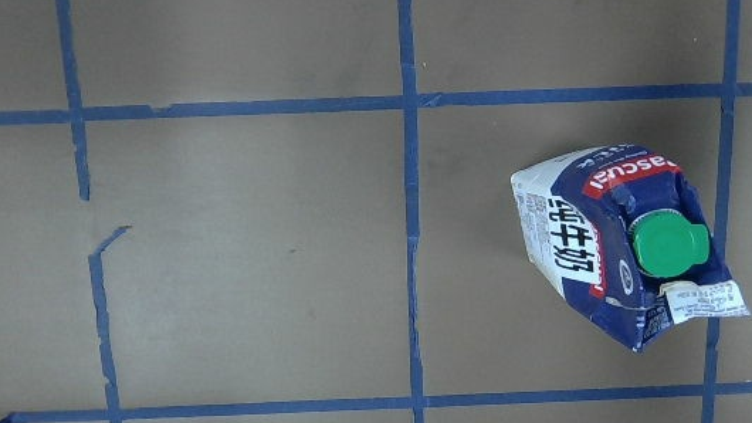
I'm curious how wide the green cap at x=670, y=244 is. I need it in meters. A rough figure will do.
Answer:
Looks like 0.03 m.
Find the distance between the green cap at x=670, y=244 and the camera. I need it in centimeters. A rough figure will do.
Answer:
31 cm from the camera.
